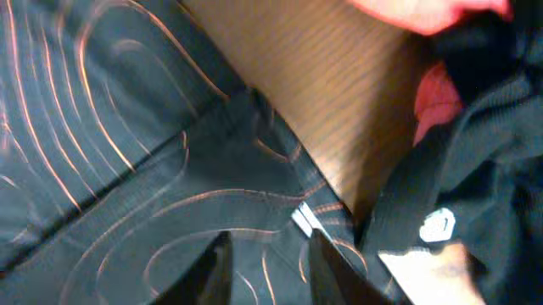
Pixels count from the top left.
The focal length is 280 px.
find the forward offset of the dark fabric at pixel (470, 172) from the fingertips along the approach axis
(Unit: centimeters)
3.0 centimeters or so.
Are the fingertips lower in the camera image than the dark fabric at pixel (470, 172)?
Yes.
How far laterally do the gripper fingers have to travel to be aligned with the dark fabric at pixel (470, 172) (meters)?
Probably 0.085 meters right.
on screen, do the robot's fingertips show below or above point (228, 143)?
In the picture, the robot's fingertips are below point (228, 143).
